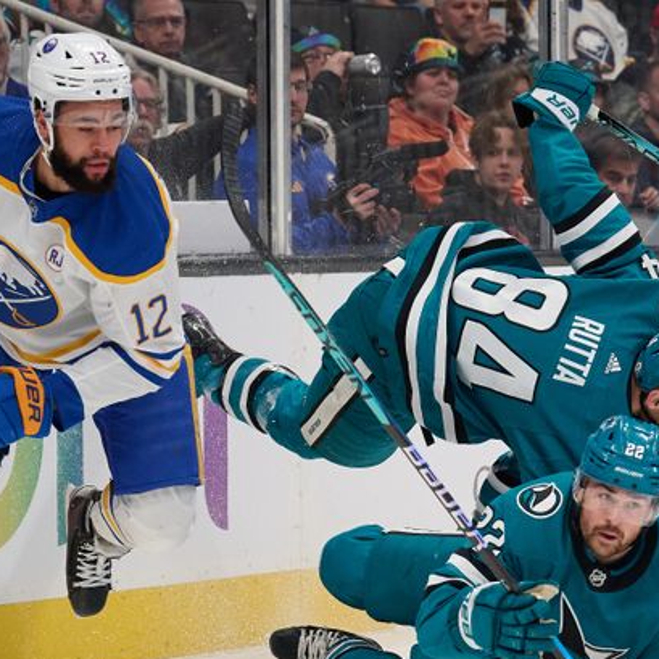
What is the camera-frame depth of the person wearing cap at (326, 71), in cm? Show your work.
Opposite edges: (325, 32), (313, 114)
True span parallel to the image plane ≈ 19.2 cm
Apparent span = √((325 - 313)² + (114 - 32)²) = 83 px
Focal length ≈ 4830 px
Distance = focal length × true span / apparent span = 4830 × 19.2 / 83 = 1117.3 cm
